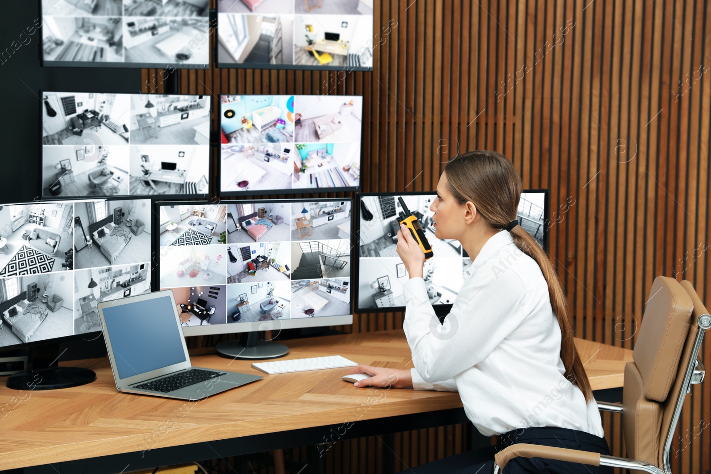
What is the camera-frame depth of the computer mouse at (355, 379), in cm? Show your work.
Opposite edges: (342, 379), (372, 376)
True size across the view ≈ 9.8 cm
Apparent size = sqrt((372 - 342)^2 + (379 - 376)^2) = 30 px
Focal length ≈ 640 px
Distance = focal length * true size / apparent size = 640 * 9.8 / 30 = 209.1 cm
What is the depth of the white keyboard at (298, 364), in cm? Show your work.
Opposite edges: (257, 368), (350, 360)
True size across the view ≈ 33.5 cm
Apparent size = sqrt((350 - 257)^2 + (368 - 360)^2) = 93 px
Distance = focal length * true size / apparent size = 640 * 33.5 / 93 = 230.5 cm
